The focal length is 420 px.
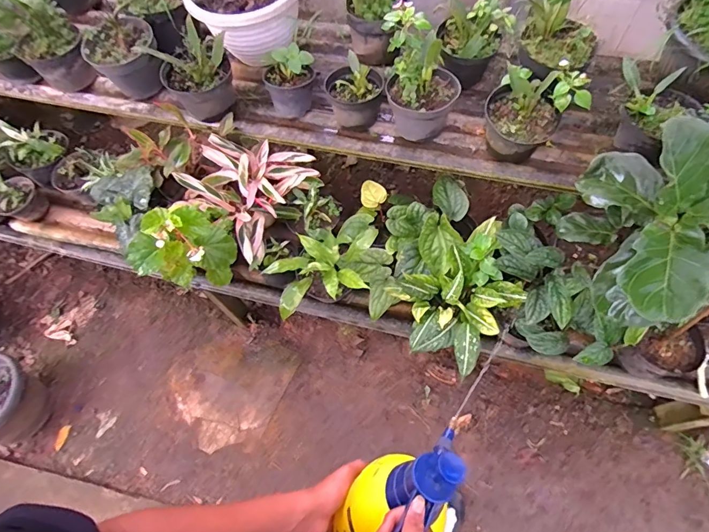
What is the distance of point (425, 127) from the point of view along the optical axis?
3.431ft

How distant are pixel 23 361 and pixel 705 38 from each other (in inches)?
96.84

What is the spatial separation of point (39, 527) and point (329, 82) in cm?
102.1

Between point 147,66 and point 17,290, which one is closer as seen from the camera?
point 147,66

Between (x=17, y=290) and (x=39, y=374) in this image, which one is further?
(x=17, y=290)

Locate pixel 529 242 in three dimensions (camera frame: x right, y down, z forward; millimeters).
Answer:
(405, -56, 960)

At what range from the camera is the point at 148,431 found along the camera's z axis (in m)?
1.559

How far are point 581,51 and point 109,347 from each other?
191.0 cm

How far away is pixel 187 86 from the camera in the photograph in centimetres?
111.5

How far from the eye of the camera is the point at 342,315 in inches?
49.55

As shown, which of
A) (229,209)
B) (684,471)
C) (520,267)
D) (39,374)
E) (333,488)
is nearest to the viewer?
(333,488)

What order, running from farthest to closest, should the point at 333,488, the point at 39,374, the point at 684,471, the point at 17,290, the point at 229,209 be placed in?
the point at 17,290
the point at 39,374
the point at 684,471
the point at 229,209
the point at 333,488

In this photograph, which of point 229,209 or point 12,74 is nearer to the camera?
point 229,209

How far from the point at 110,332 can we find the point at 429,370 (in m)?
1.290

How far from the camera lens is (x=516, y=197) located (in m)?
1.804

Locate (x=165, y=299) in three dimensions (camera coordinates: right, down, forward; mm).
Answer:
(-794, 139, 1814)

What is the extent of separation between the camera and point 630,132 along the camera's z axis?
0.973 m

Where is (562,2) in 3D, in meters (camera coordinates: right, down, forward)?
(0.501, -0.634, 0.973)

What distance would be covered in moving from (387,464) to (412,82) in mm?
849

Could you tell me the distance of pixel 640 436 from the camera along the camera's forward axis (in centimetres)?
138.0

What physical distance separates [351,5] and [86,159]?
3.228 ft

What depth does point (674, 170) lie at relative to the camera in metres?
0.636

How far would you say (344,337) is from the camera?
1642 millimetres
